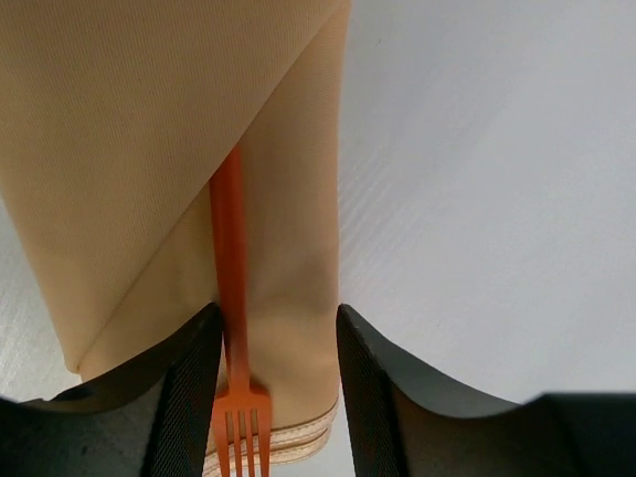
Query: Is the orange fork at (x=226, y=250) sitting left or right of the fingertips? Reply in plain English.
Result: To reach the orange fork at (x=226, y=250), the hand has to go left.
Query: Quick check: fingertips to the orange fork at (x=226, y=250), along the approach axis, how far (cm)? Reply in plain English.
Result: To be level with the orange fork at (x=226, y=250), the gripper must still advance 0.7 cm.
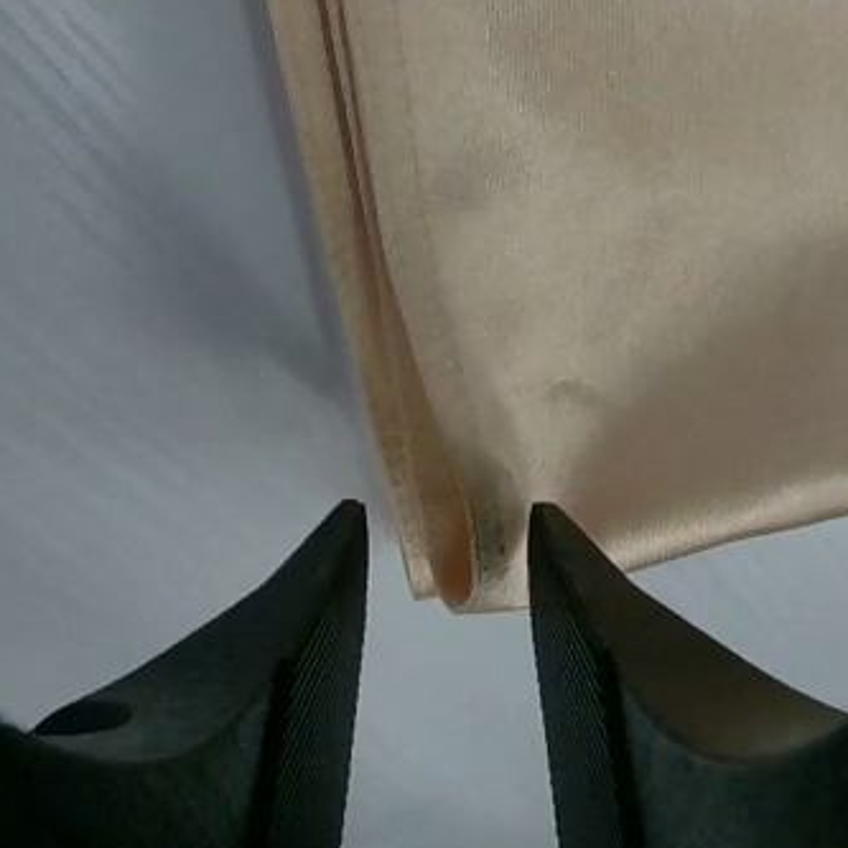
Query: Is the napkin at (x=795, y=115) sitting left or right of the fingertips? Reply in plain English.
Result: To reach the napkin at (x=795, y=115), the hand has to go right.
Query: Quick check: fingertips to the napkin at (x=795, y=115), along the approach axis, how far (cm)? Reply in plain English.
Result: To be level with the napkin at (x=795, y=115), the gripper must still advance 4.1 cm.
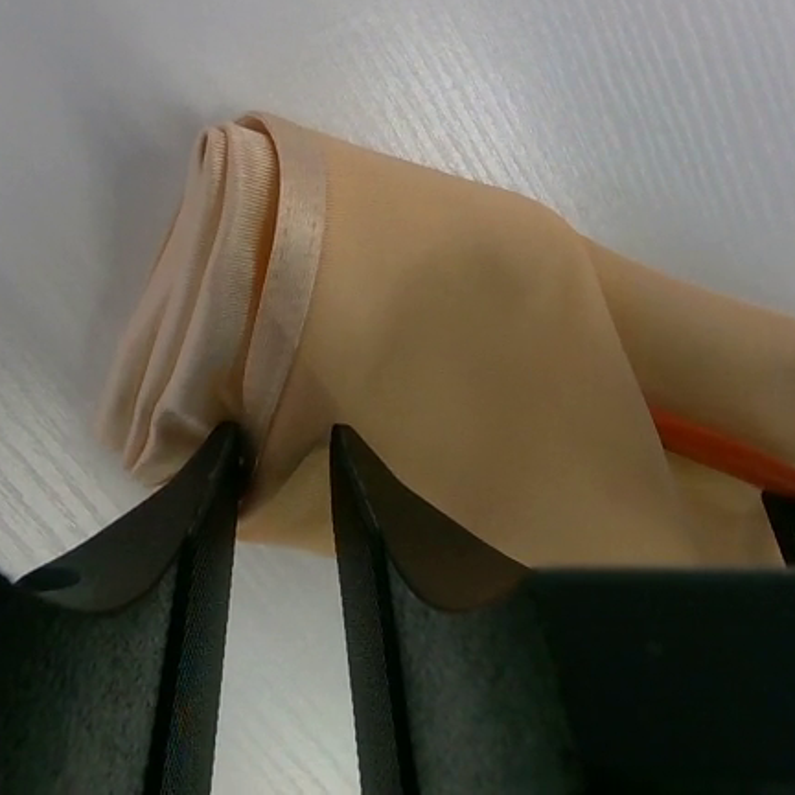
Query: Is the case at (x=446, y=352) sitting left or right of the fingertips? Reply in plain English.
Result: To reach the case at (x=446, y=352), the hand has to go right.
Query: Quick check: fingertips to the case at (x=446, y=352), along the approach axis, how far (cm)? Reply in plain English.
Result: To be level with the case at (x=446, y=352), the gripper must still advance 1.9 cm.
